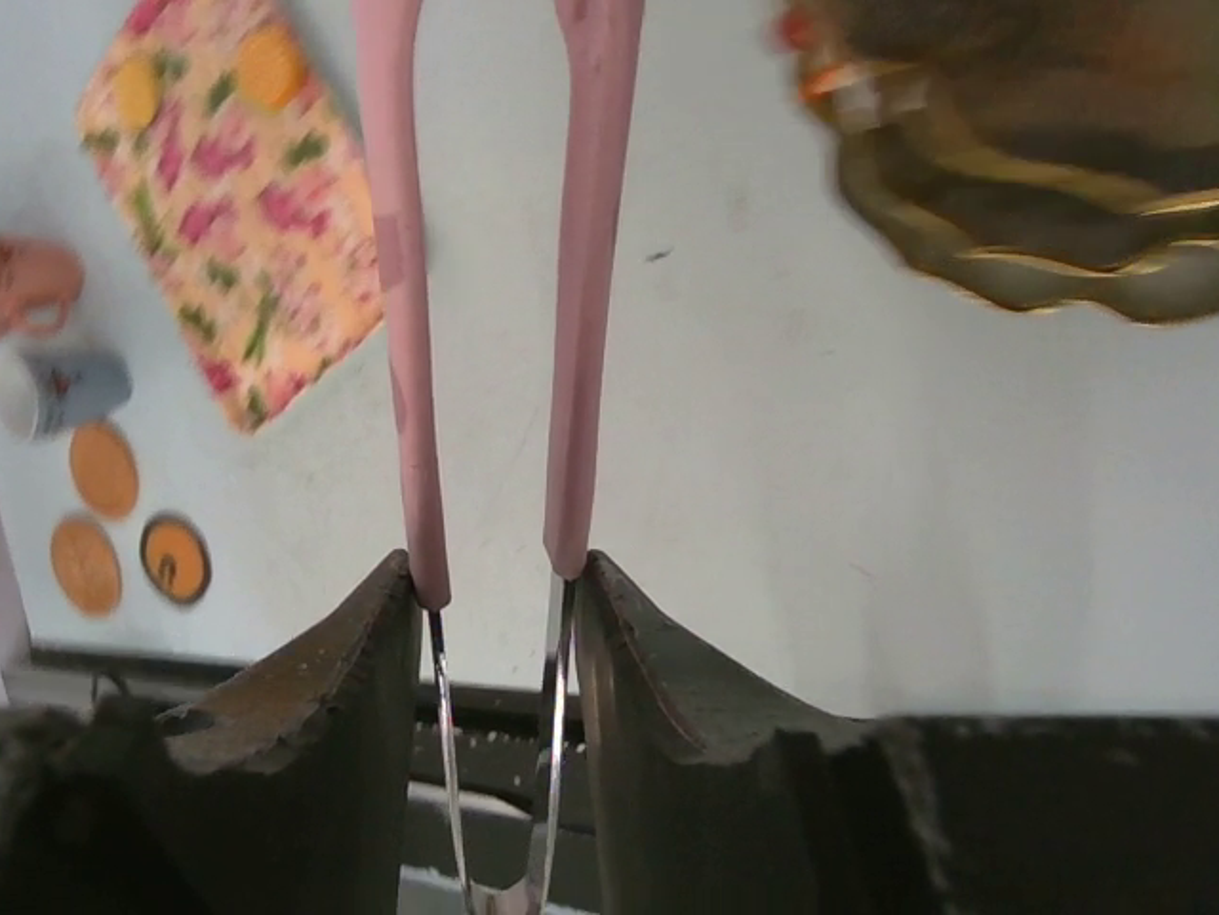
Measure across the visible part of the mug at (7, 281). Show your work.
Actual span ≈ 7.1 cm
Edges: (0, 326), (15, 237)
Span in the image = sqrt((15 - 0)^2 + (326 - 237)^2) = 90 px
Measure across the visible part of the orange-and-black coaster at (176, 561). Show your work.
Actual span ≈ 8.1 cm
Edges: (150, 521), (201, 597)
Span in the image = sqrt((201 - 150)^2 + (597 - 521)^2) = 92 px
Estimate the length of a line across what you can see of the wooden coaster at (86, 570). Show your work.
Actual span ≈ 9.9 cm
Edges: (65, 518), (107, 614)
Span in the image = sqrt((107 - 65)^2 + (614 - 518)^2) = 105 px
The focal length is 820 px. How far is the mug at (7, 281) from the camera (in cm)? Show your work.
Depth = focal length * actual span / span in the image = 820 * 7.1 / 90 = 64.7 cm
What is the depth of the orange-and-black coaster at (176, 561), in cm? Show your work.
Depth = focal length * actual span / span in the image = 820 * 8.1 / 92 = 72.2 cm
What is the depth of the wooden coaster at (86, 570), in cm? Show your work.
Depth = focal length * actual span / span in the image = 820 * 9.9 / 105 = 77.3 cm
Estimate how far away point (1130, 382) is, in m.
0.336
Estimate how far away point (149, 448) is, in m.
0.686
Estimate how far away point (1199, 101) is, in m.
0.282
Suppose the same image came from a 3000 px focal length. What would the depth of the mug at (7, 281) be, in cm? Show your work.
Depth = focal length * actual span / span in the image = 3000 * 7.1 / 90 = 236.7 cm
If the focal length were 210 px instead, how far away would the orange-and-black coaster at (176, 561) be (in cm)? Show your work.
Depth = focal length * actual span / span in the image = 210 * 8.1 / 92 = 18.5 cm
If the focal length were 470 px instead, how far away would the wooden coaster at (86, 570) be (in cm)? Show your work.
Depth = focal length * actual span / span in the image = 470 * 9.9 / 105 = 44.3 cm
